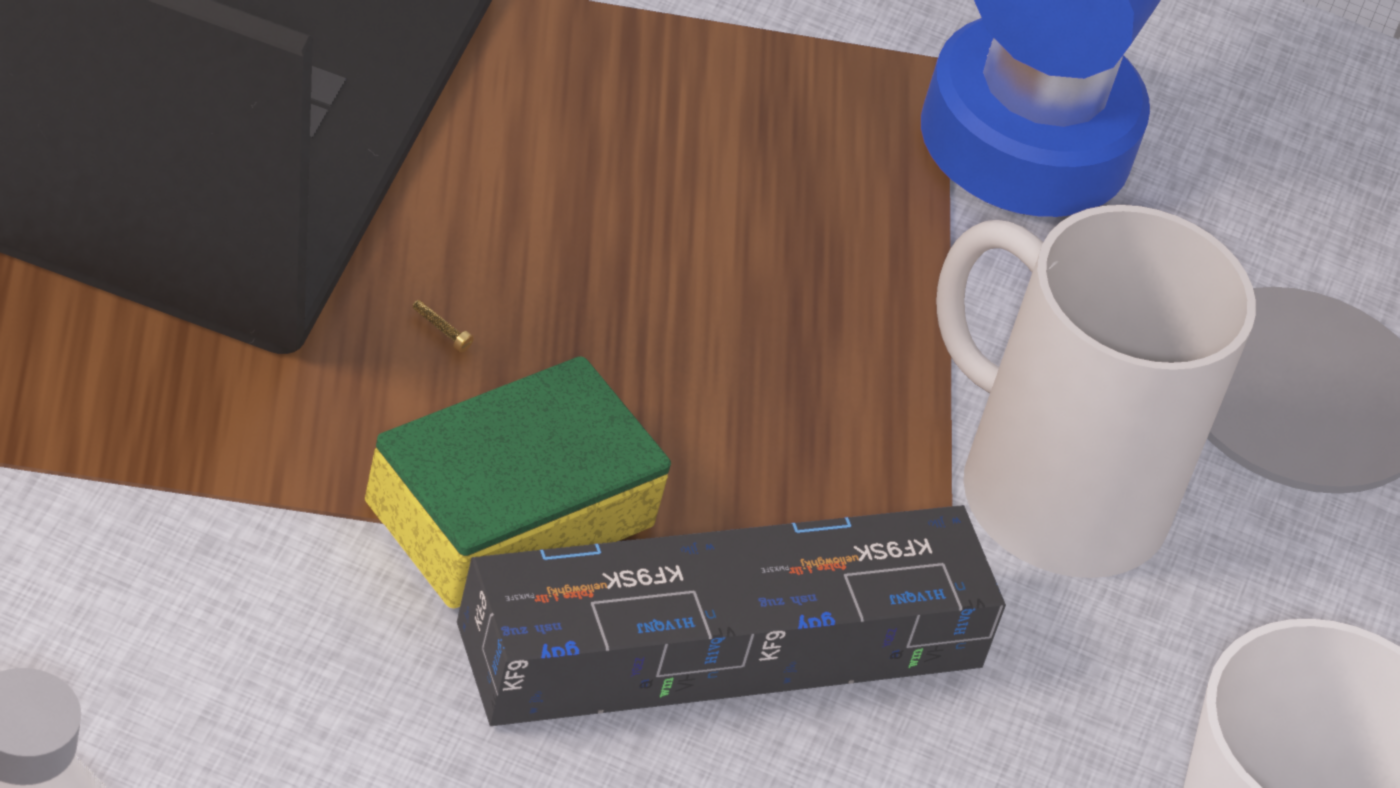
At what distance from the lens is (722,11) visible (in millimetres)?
1727

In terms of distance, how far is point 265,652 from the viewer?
1.471 meters

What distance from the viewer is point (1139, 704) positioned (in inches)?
60.13

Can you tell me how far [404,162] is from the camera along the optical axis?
163.5 centimetres

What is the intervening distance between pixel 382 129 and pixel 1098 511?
305 mm

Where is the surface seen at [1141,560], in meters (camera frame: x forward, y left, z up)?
(1.568, -0.157, -0.059)

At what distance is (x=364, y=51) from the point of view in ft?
5.423

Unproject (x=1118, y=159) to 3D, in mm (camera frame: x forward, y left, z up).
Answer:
(1666, -158, 89)

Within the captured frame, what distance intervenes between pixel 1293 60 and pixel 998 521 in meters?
0.307

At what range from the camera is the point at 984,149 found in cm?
165.8

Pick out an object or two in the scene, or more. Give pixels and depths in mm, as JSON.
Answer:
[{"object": "coaster", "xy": [1314, 396], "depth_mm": 1639}, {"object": "mug", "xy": [1084, 408], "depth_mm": 1502}]

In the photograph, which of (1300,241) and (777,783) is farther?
(1300,241)

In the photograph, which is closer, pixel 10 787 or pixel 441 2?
pixel 10 787

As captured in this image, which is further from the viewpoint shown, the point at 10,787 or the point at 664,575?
the point at 664,575

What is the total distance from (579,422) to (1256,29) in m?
0.406

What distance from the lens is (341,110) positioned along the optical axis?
163.0 centimetres

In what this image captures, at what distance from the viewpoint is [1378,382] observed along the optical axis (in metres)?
1.650

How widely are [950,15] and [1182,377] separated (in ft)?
1.006
